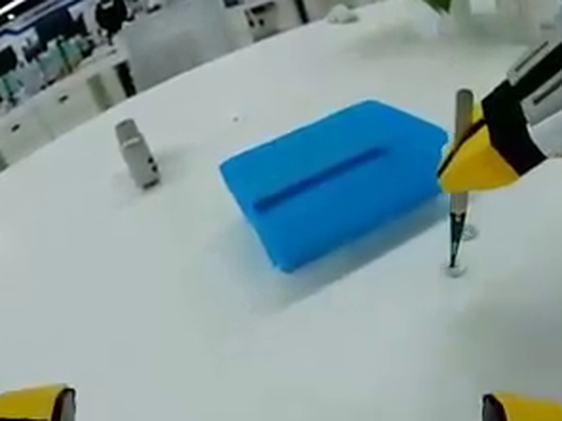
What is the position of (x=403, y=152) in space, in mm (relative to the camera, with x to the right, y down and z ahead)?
(120, -56, 378)

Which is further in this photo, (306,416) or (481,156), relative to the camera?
(306,416)

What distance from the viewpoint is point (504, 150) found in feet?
0.556

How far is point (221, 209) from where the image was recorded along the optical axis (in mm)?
410

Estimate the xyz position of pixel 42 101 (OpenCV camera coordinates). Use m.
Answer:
(-1.495, -0.670, 2.128)

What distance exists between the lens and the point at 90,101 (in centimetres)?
225.6

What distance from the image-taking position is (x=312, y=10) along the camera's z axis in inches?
120.38

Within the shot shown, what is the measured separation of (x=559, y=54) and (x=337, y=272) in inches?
8.20

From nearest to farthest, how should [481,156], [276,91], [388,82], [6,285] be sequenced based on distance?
[481,156] → [6,285] → [388,82] → [276,91]

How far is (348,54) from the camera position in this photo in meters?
0.729

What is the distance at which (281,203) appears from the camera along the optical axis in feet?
1.211

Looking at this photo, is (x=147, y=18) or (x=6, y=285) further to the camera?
(x=147, y=18)

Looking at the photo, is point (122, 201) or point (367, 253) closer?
point (367, 253)

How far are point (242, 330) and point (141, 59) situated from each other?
58.69 inches

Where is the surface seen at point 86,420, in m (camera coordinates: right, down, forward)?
(-0.140, 0.153, 0.237)

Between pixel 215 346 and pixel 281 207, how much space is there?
0.478 ft

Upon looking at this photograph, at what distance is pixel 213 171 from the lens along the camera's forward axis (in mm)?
484

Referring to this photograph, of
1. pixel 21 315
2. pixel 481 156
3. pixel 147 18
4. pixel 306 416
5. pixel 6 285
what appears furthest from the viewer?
pixel 147 18

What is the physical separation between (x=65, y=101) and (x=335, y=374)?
2525 millimetres

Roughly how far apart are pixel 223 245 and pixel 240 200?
69 millimetres

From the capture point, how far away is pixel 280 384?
229 mm

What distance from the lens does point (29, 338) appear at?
32.7cm

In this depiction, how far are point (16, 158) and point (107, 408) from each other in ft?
8.375
